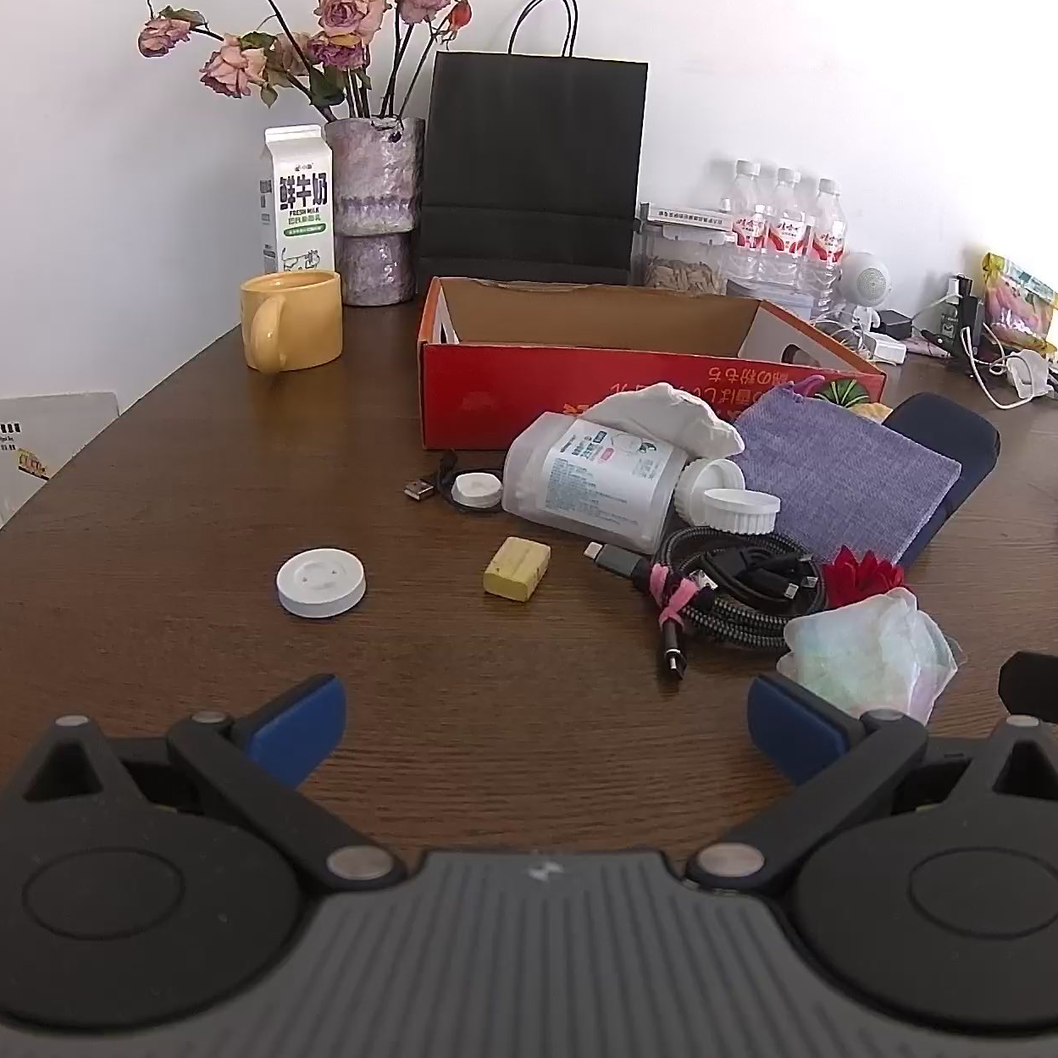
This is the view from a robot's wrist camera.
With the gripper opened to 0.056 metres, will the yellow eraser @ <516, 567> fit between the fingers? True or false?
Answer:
True.
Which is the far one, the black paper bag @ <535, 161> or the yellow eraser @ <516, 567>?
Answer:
The black paper bag sits farther back.
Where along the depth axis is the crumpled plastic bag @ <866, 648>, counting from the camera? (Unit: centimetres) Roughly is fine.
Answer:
Its depth is about 19 centimetres.
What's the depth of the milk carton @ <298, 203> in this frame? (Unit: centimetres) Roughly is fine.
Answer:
Around 61 centimetres.
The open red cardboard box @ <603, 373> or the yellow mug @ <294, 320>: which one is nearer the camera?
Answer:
It looks like the open red cardboard box is nearer.
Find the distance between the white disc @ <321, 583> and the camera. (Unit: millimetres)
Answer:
266 millimetres.
